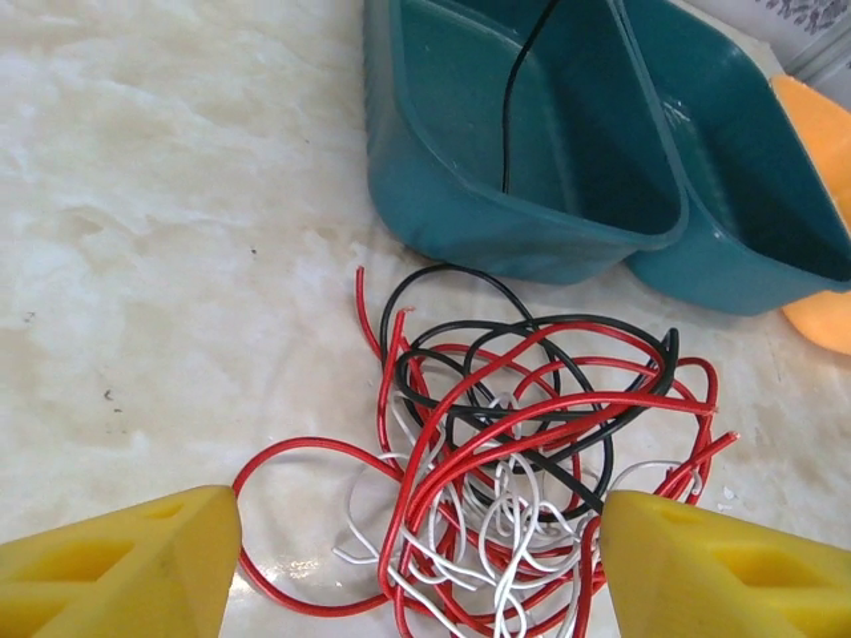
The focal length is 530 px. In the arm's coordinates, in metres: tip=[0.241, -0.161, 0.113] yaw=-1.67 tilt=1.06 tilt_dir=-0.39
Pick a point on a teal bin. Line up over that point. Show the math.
Teal bin: pixel (731, 242)
Spot straight below the gripper: (278, 564)
Gap right in the picture ≈ 0.194 m
Gap up in the picture ≈ 0.157 m
Picture right, in the arm's axes = (cos(yaw), sin(yaw)) = (cos(-1.67), sin(-1.67)) = (-0.099, -0.995)
Picture up, in the arm's axes = (-sin(yaw), cos(yaw)) = (0.995, -0.099)
Move = gap right × picture right + gap up × picture up = 0.194 × (-0.099, -0.995) + 0.157 × (0.995, -0.099) = (0.137, -0.209) m
New position = tip + move = (0.241, -0.161) + (0.137, -0.209) = (0.378, -0.370) m
Length of the move = √(0.137² + (-0.209)²) = 0.250 m
Lined up to begin with (within 0.02 m)? 0.250 ≥ 0.02, so no
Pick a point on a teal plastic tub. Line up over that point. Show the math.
Teal plastic tub: pixel (595, 198)
Spot straight below the gripper: (278, 564)
Gap right in the picture ≈ 0.156 m
Gap up in the picture ≈ 0.210 m
Picture right, in the arm's axes = (cos(yaw), sin(yaw)) = (cos(-1.67), sin(-1.67)) = (-0.099, -0.995)
Picture up, in the arm's axes = (-sin(yaw), cos(yaw)) = (0.995, -0.099)
Move = gap right × picture right + gap up × picture up = 0.156 × (-0.099, -0.995) + 0.210 × (0.995, -0.099) = (0.194, -0.176) m
New position = tip + move = (0.241, -0.161) + (0.194, -0.176) = (0.435, -0.337) m
Length of the move = √(0.194² + (-0.176)²) = 0.262 m
Lined up to begin with (within 0.02 m)? 0.262 ≥ 0.02, so no
